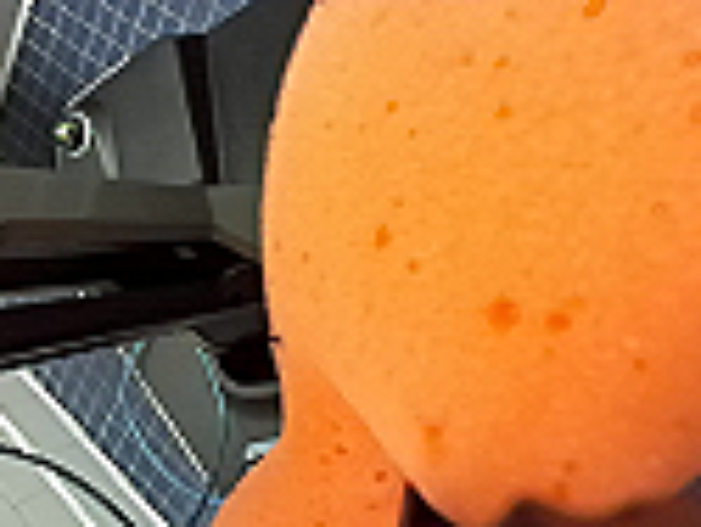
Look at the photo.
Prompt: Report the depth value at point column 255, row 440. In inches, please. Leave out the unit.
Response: 19.4

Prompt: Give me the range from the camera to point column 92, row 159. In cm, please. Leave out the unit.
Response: 62.1

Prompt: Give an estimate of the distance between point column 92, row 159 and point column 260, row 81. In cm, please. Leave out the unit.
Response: 24.3

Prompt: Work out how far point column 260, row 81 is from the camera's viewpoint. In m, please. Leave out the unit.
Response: 0.547

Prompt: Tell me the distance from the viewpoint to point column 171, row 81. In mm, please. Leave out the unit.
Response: 563

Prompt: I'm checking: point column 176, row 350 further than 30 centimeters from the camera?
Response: yes

